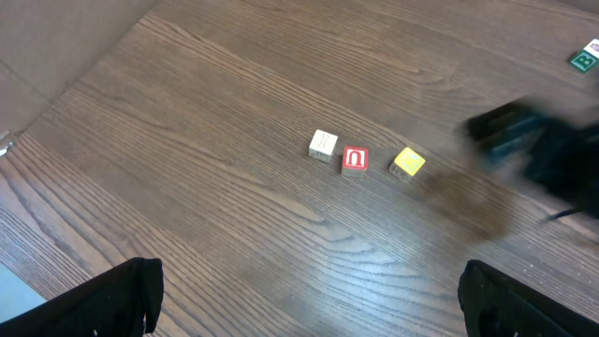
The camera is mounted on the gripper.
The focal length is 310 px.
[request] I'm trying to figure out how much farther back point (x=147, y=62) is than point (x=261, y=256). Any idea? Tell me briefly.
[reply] Something like 0.116 m.
